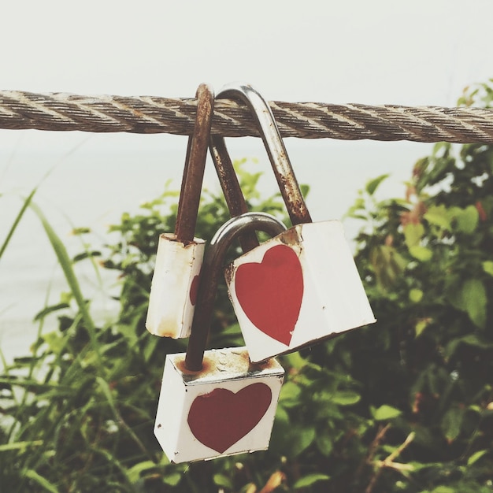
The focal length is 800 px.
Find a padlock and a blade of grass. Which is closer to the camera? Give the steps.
Padlock: pixel (292, 266), depth ≈ 23.3 cm
Blade of grass: pixel (70, 280), depth ≈ 37.6 cm
Comparison: 23.3 < 37.6
Closer to the camera: padlock
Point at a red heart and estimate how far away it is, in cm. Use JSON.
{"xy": [272, 292], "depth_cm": 23.9}
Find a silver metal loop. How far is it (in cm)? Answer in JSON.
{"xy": [213, 277], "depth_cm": 25.0}
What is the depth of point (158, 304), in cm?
25.0
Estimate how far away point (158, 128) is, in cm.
28.1
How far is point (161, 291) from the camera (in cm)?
24.9
